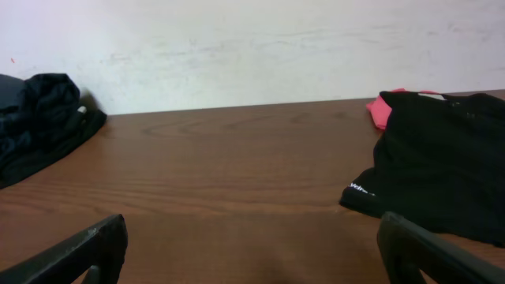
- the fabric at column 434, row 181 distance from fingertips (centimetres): 32.3
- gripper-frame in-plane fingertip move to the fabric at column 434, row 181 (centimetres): right by 23.0, down by 10.7
